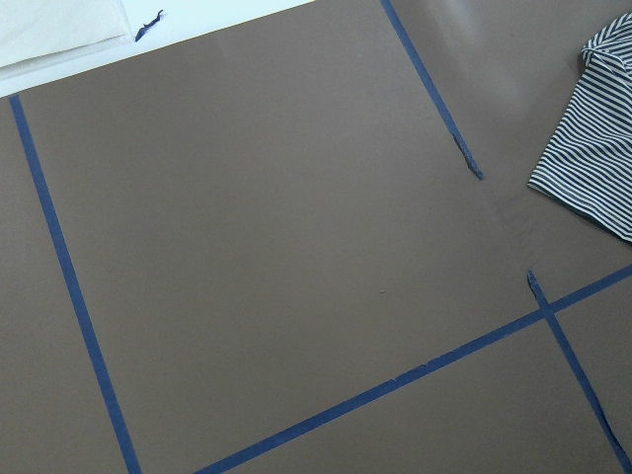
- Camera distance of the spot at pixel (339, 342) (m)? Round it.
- 0.42 m
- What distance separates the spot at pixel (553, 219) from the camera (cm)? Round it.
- 47 cm
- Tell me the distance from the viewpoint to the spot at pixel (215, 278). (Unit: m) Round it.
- 0.43 m
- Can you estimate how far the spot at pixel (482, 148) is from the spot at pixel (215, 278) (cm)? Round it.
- 30 cm
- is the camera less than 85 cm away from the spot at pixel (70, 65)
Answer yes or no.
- yes
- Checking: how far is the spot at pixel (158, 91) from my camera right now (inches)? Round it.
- 18 in
